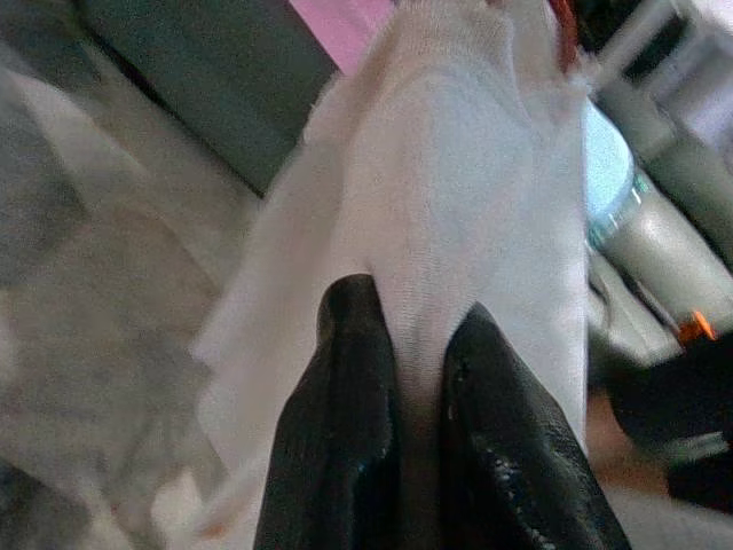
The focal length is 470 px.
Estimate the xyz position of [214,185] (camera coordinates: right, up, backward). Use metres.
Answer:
(-0.348, 0.198, -1.031)

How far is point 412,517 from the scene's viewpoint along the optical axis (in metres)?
0.064

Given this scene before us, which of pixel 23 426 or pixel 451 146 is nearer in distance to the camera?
pixel 451 146

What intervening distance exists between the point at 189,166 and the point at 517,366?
3.476 feet

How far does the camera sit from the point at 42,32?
0.917 metres

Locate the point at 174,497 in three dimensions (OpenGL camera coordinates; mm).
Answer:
(-281, -322, -659)

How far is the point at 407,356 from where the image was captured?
0.224 feet

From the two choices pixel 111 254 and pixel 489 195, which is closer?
pixel 489 195

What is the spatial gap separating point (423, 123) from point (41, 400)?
2.355ft

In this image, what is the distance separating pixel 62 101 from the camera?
878 millimetres

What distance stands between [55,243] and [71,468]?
379 millimetres

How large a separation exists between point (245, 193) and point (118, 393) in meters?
0.549

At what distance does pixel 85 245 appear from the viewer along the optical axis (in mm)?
797

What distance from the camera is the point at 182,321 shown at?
0.834 meters

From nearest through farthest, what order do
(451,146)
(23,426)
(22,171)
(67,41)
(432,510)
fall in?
(432,510), (451,146), (23,426), (22,171), (67,41)

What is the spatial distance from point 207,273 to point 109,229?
188 millimetres

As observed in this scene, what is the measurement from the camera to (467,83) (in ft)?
0.327

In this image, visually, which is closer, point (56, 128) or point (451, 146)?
point (451, 146)

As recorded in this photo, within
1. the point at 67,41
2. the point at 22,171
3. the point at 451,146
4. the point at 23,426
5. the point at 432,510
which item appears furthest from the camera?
the point at 67,41

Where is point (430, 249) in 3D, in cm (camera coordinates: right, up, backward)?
(1.0, 0.4, -7.4)

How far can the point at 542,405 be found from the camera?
6.1cm

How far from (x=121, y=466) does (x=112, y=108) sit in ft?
2.314

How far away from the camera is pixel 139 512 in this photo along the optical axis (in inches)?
24.38
